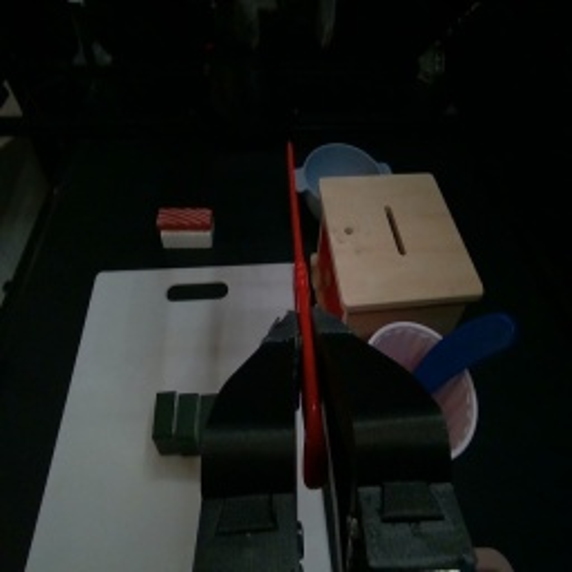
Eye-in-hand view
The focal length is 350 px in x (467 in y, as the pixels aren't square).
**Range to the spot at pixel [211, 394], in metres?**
0.384 metres

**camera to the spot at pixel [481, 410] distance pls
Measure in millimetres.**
396 millimetres

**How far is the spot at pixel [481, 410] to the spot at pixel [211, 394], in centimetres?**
30.7 centimetres

